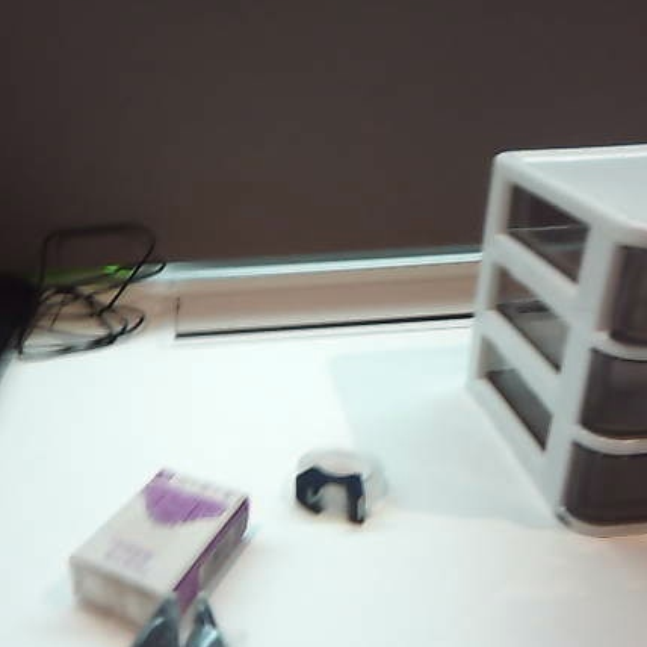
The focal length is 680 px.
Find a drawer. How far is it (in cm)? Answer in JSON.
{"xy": [543, 290], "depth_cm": 35.4}
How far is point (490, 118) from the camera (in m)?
0.622
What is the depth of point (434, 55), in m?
0.594
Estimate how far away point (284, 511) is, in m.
0.371
